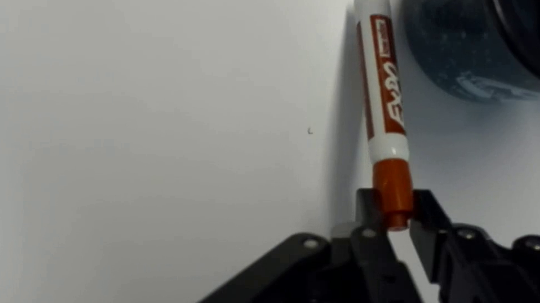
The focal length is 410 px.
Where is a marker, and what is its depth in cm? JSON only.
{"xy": [388, 146], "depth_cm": 16.2}
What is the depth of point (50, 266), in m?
0.208
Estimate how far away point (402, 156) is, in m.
0.161
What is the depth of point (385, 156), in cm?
16.1
